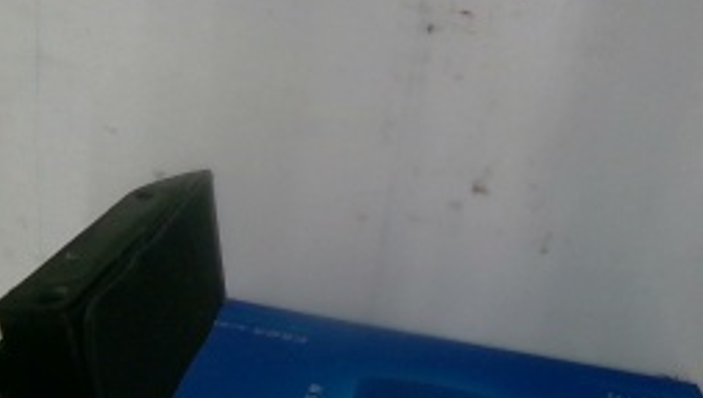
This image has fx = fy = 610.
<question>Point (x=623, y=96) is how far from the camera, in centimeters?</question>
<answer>~25.1 centimeters</answer>
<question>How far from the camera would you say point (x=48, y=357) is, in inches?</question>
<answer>~2.6 inches</answer>
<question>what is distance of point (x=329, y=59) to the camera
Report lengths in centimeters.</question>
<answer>~27.2 centimeters</answer>
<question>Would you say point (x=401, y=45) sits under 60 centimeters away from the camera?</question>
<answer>yes</answer>
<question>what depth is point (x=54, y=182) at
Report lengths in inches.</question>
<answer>~12.5 inches</answer>
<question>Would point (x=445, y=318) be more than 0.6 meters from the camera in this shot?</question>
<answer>no</answer>
